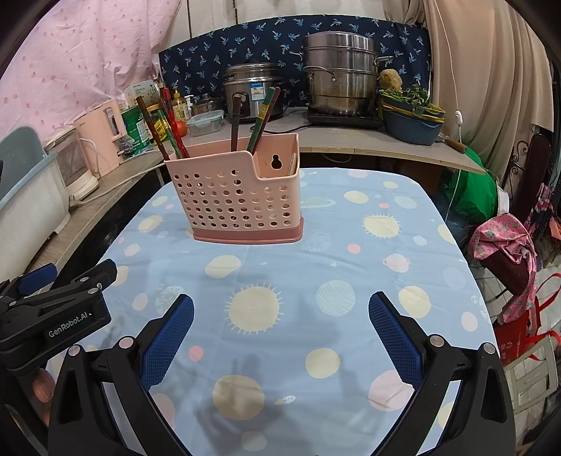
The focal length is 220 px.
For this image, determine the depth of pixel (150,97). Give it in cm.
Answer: Roughly 84.0 cm
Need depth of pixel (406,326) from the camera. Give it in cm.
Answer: Roughly 7.0 cm
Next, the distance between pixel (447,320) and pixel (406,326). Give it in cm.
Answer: Roughly 21.1 cm
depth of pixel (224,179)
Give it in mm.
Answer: Roughly 264 mm
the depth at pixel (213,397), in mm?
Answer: Roughly 167 mm
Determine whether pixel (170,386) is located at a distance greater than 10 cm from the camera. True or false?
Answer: True
